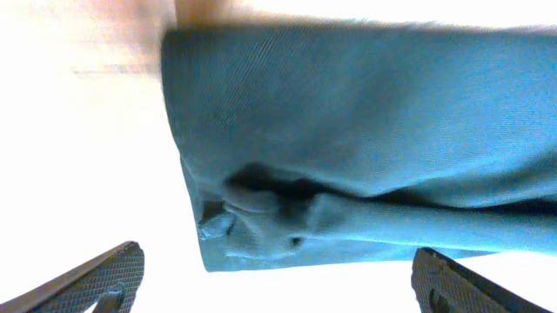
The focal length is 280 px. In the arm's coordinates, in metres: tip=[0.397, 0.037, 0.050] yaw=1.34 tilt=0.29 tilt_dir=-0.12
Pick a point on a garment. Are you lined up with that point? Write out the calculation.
Garment: at (364, 135)
Spot straight below the gripper: (274, 164)
Offset right in the image ~ 0.037 m
Offset up in the image ~ 0.016 m
Image right, in the arm's axes = (cos(yaw), sin(yaw)) = (cos(1.34), sin(1.34)) = (0.229, 0.973)
Image up, in the arm's axes = (-sin(yaw), cos(yaw)) = (-0.973, 0.229)
Move = offset right * image right + offset up * image up = 0.037 * (0.229, 0.973) + 0.016 * (-0.973, 0.229) = (-0.007, 0.040) m
Goal = tip + move = (0.397, 0.037) + (-0.007, 0.040) = (0.390, 0.077) m
Distance to move = sqrt((-0.007)**2 + 0.040**2) = 0.041 m
Lined up (within 0.02 m)? 0.041 >= 0.02, so no
